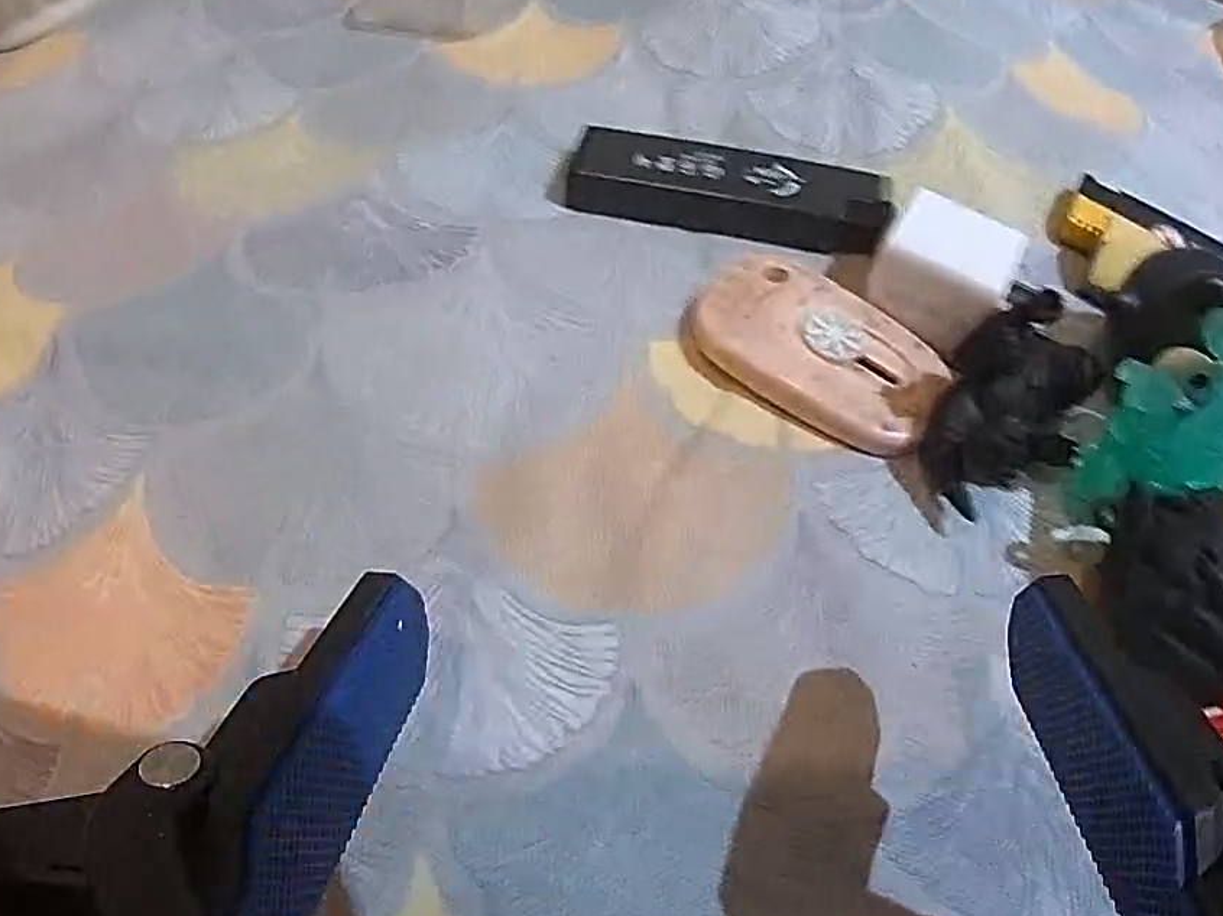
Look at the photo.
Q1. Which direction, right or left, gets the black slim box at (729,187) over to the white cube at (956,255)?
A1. Right

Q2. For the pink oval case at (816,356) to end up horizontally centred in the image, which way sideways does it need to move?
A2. Left

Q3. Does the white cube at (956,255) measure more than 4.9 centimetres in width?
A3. No

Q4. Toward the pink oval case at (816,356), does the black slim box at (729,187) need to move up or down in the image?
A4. Down

